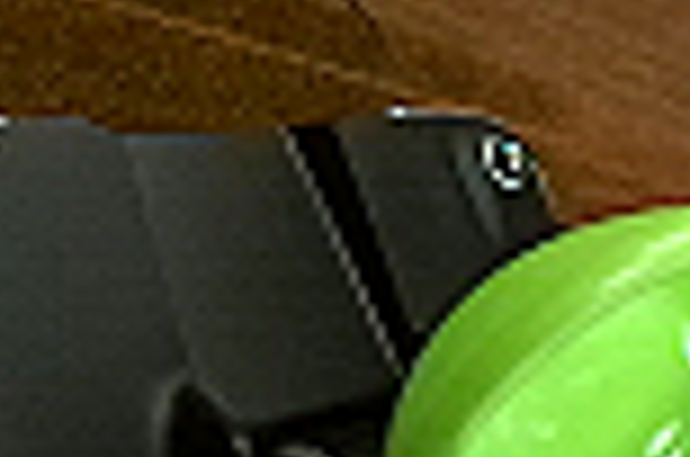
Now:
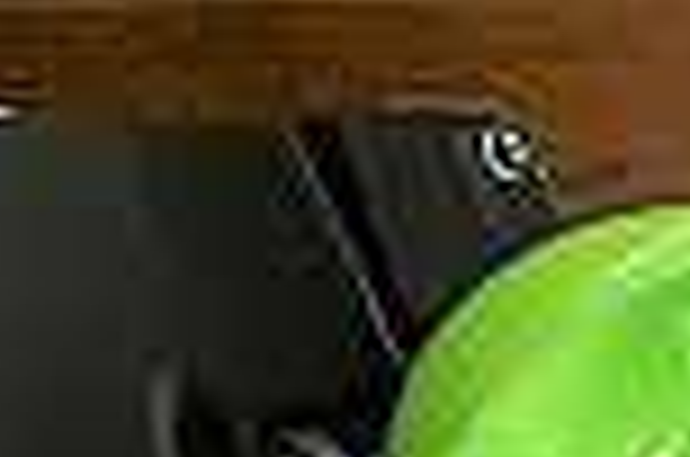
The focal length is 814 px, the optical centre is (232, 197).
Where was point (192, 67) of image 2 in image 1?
[288, 121]
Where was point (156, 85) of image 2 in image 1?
[251, 124]
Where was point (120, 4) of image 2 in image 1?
[240, 46]
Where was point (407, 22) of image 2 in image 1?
hidden
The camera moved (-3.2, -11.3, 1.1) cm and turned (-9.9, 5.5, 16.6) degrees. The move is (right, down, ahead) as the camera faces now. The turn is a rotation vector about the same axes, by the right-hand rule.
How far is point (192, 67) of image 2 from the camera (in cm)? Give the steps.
Same point in image 1: (288, 121)
Lens distortion: small
Corrected for the turn = (288, 121) rotated by (9.9, -5.5, -16.6) degrees = (166, -25)
Parallax in y = -25 - 67 = -92 px
Pixels from centre = -25 - 197 = -222 px
Depth = (focal length × move down - pixels from centre × move ahead) / parallax = (814 × (-11.3) - (-222) × 1.1) / (-92) = (-9198.2 - (-244.2)) / (-92) = -8954 / (-92) = 97.3 cm
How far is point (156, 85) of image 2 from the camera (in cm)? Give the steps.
Same point in image 1: (251, 124)
Lens distortion: small
Corrected for the turn = (251, 124) rotated by (9.9, -5.5, -16.6) degrees = (130, -11)
Parallax in y = -11 - 85 = -96 px
Pixels from centre = -11 - 197 = -208 px
Depth = (focal length × move down - pixels from centre × move ahead) / parallax = (814 × (-11.3) - (-208) × 1.1) / (-96) = (-9198.2 - (-228.8)) / (-96) = -8969.4 / (-96) = 93.4 cm
